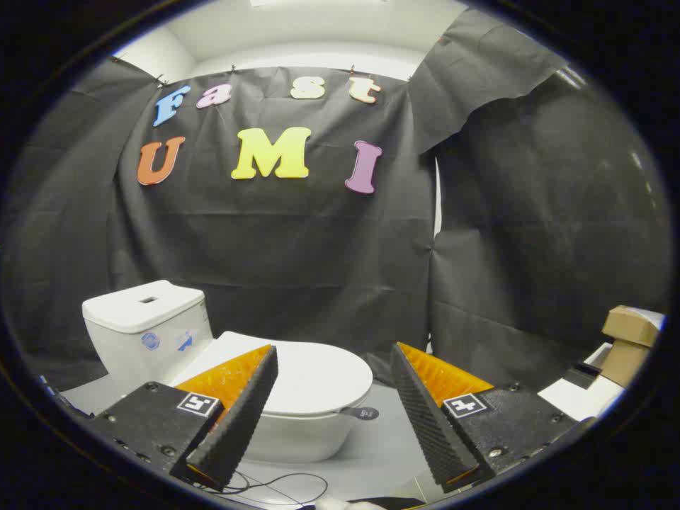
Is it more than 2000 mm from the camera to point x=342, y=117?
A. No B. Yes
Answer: A.
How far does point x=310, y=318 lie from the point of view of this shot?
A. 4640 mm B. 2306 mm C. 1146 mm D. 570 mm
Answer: C.
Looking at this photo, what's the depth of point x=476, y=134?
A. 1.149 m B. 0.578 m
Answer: B.
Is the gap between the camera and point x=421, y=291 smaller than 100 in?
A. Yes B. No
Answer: A.
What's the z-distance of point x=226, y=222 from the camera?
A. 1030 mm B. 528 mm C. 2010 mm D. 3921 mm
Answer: A.
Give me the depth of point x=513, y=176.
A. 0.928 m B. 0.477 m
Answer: B.
